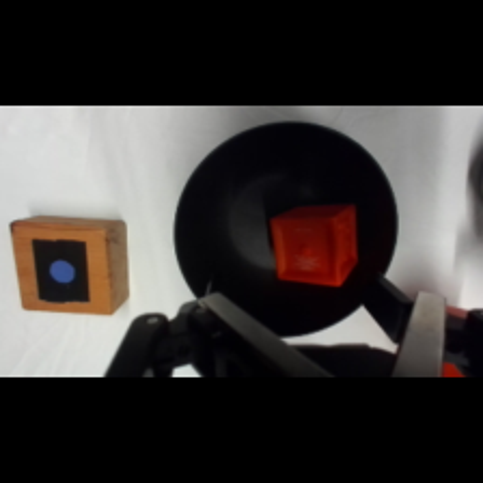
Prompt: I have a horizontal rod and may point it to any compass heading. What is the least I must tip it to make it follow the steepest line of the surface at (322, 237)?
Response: 26 deg

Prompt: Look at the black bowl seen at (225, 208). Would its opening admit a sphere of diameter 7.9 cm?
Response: yes

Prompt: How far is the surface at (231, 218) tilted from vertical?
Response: 81 deg

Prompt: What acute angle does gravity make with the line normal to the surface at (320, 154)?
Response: 66 deg

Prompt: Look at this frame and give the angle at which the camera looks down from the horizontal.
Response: 77 deg

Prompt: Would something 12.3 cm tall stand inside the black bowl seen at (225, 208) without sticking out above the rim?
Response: no

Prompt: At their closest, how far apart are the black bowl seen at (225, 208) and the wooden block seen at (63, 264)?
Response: 6.8 cm

